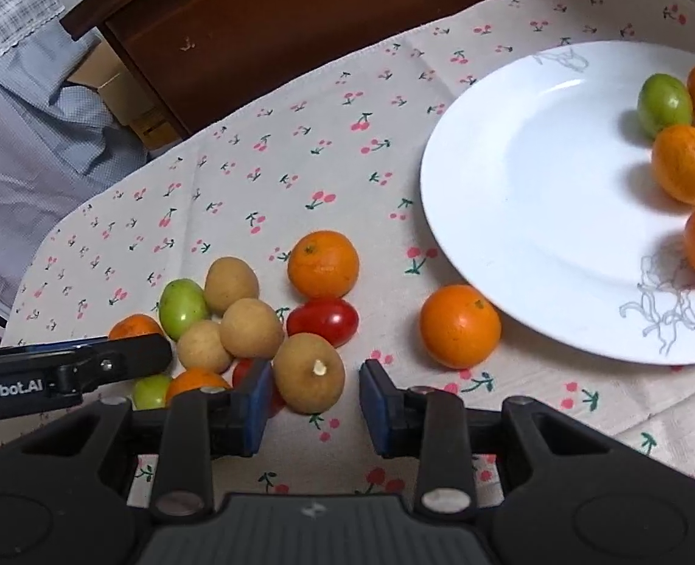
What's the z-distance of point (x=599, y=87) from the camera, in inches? 8.2 in
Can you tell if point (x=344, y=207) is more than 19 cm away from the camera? yes
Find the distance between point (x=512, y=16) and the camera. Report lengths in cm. 28.6 cm
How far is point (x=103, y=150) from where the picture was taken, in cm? 57.6 cm
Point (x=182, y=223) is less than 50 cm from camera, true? yes
